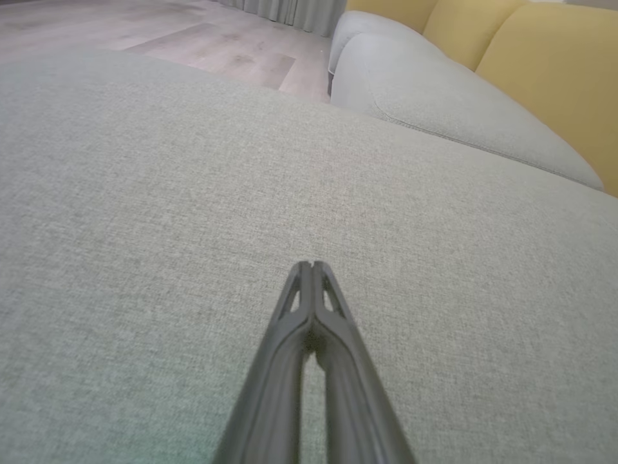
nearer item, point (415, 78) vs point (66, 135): point (66, 135)
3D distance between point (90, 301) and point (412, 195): 22 cm
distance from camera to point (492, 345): 16 cm
